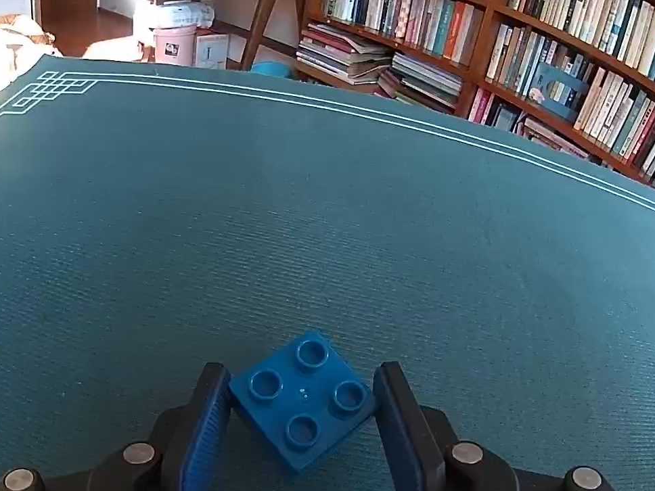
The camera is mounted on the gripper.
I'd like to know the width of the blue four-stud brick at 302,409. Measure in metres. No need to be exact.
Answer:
Approximately 0.03 metres.
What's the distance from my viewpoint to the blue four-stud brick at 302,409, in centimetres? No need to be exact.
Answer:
11 centimetres.
